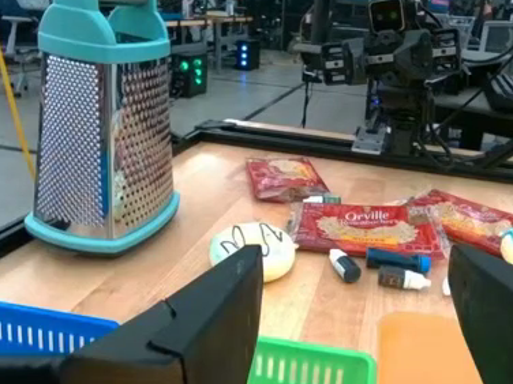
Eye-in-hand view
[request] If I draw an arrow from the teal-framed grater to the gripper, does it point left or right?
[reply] right
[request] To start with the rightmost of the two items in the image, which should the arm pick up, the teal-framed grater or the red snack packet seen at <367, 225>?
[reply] the red snack packet
